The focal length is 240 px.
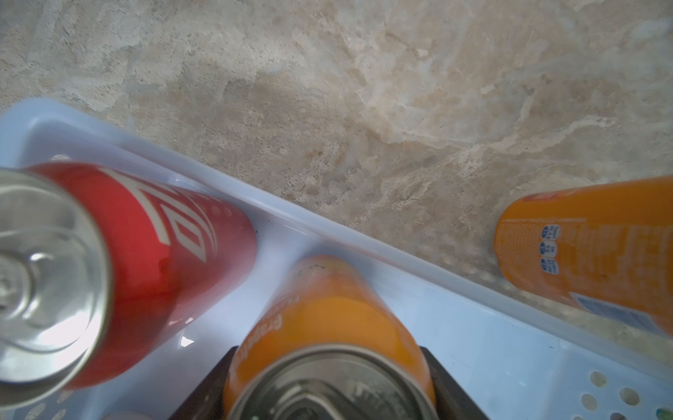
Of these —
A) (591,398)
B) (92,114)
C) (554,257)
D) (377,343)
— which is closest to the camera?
(377,343)

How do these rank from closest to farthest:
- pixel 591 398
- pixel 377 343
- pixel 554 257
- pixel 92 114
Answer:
pixel 377 343, pixel 554 257, pixel 591 398, pixel 92 114

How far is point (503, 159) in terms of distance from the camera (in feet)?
0.58

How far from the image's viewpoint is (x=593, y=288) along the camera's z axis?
0.11 m

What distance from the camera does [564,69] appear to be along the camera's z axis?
176mm

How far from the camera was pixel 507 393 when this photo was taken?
0.565 ft

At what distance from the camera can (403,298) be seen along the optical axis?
172 millimetres

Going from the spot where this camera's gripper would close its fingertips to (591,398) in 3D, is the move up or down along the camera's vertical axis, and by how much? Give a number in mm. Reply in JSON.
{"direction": "down", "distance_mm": 54}

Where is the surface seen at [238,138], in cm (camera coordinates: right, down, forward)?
(-6.5, -5.9, 17.5)

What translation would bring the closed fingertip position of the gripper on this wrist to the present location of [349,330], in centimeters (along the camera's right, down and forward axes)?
(0.6, -2.4, -3.3)

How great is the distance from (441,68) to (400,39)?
0.04 metres

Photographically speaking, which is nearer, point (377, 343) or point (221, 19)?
point (377, 343)

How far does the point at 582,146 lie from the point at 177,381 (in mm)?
339

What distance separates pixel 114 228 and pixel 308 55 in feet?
0.55

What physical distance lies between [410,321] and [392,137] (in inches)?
4.99

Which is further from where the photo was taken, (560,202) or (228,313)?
(228,313)

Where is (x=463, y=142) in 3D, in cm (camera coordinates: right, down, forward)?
(10.2, -5.6, 17.5)

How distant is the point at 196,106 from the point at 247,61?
0.161 ft

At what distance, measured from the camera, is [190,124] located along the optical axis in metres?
0.17

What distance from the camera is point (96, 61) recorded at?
175 mm

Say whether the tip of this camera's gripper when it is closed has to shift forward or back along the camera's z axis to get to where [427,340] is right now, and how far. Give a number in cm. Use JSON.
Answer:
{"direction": "forward", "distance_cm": 7.7}

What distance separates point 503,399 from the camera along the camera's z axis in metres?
0.17

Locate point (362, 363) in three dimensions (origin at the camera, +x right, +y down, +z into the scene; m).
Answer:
(0.009, 0.032, 0.058)

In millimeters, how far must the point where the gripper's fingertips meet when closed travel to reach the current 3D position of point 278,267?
86

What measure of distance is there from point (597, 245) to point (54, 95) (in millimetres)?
343

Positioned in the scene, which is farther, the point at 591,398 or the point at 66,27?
the point at 66,27

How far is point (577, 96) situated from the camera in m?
0.18
